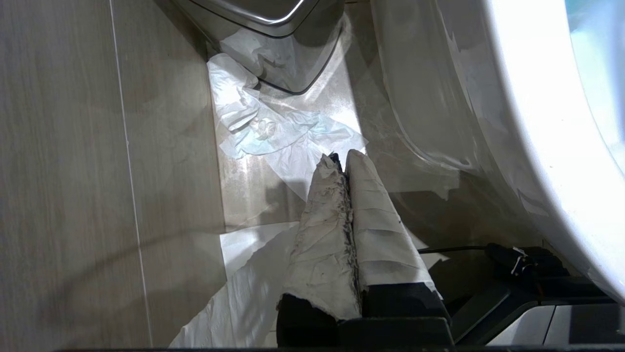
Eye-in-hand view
Looking at the spot at pixel (113, 177) and the spot at pixel (532, 14), the camera sits closer to the spot at pixel (532, 14).
The distance between the camera and the spot at pixel (524, 117) comes out to 0.19 m.
Along the camera's viewing axis, the spot at pixel (217, 16) is 0.39 m out.
The spot at pixel (576, 326) sits 0.37 m from the camera.
Between the spot at pixel (529, 264) and the spot at pixel (57, 283), the more distant from the lens is the spot at pixel (529, 264).
